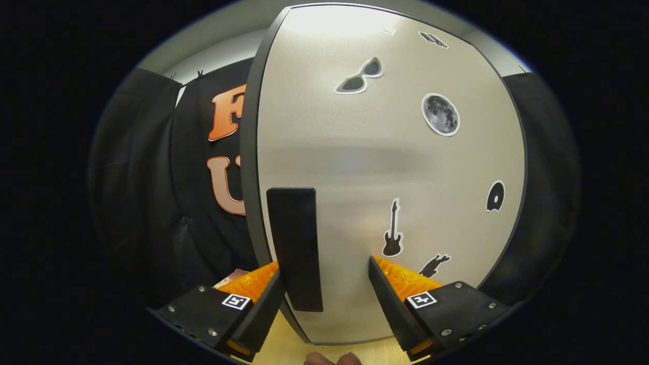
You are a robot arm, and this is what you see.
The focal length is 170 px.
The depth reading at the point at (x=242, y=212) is 77.5cm.
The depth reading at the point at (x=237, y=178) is 75.1cm.
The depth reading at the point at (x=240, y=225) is 80.1cm.
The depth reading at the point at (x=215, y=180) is 76.0cm.
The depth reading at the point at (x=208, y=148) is 74.3cm.
